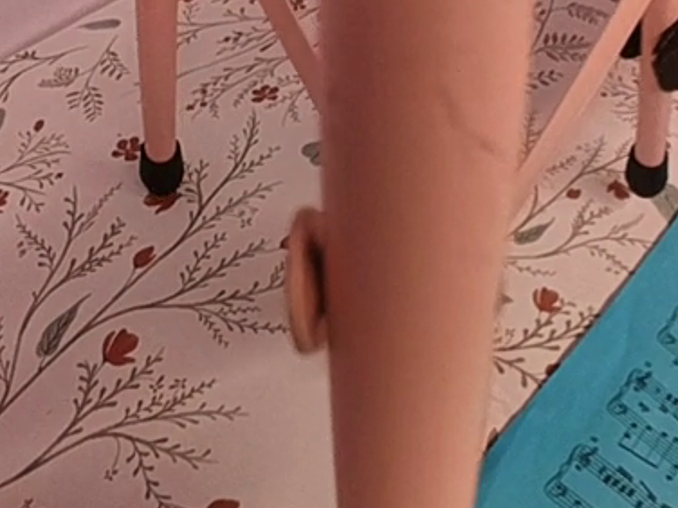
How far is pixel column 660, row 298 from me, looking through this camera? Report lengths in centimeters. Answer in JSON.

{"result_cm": 22.9}

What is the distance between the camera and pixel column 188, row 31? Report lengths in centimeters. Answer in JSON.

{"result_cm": 34.6}

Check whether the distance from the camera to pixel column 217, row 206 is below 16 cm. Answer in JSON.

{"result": false}

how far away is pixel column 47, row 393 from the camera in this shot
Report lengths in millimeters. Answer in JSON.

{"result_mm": 210}

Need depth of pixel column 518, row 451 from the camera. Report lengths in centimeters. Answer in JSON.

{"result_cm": 19.5}

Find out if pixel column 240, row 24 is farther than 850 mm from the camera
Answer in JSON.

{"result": false}

